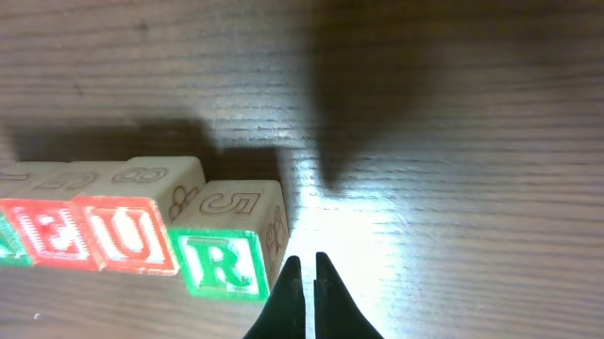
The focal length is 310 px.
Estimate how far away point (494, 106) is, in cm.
8.9
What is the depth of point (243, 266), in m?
0.094
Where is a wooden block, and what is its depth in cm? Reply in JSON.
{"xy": [229, 234], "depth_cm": 9.0}
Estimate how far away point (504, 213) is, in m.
0.103
